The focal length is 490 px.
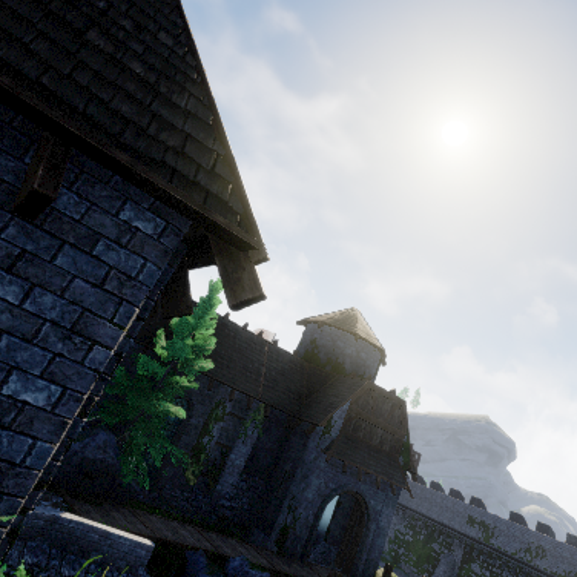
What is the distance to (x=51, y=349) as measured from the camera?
4.03 m

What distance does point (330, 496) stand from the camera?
26217 mm

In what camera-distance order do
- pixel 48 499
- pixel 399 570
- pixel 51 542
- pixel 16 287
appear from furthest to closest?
pixel 399 570, pixel 48 499, pixel 51 542, pixel 16 287

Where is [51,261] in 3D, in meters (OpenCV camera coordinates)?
(-1.79, -0.24, 4.02)

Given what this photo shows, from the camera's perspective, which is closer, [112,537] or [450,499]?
[112,537]

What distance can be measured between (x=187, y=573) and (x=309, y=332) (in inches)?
632

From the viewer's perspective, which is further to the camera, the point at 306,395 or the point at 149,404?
the point at 306,395

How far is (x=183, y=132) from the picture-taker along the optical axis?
4.45 m

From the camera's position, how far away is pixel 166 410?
21624 millimetres

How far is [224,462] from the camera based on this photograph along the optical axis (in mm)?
27033

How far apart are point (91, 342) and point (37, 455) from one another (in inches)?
32.7

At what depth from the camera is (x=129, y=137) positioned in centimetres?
391

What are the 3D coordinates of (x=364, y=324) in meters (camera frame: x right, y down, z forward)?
(5.28, 2.26, 33.49)

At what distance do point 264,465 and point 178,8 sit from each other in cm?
2575

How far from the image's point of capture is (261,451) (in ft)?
92.0

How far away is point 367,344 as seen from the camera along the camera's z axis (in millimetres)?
31931

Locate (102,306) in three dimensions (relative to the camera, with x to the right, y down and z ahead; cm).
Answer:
(-146, 10, 419)

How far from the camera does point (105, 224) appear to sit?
4.20 m

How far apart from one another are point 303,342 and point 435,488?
35991mm

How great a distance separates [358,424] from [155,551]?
1171 centimetres

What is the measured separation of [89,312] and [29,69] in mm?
1857

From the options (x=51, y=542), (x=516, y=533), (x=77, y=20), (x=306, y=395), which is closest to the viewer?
(x=77, y=20)

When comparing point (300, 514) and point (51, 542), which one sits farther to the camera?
point (300, 514)
